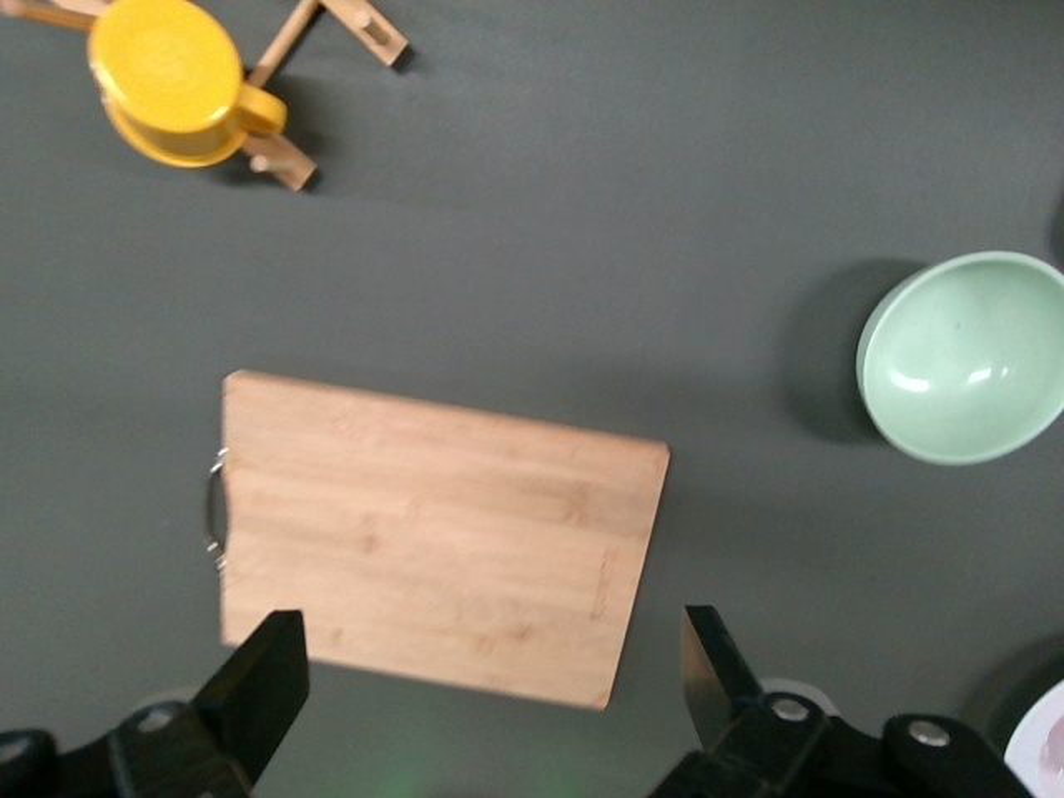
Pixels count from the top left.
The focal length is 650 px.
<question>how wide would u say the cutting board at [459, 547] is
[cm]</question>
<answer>32.6 cm</answer>
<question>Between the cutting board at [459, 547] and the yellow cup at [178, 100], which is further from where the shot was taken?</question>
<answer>the cutting board</answer>
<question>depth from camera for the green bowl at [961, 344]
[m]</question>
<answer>0.440 m</answer>
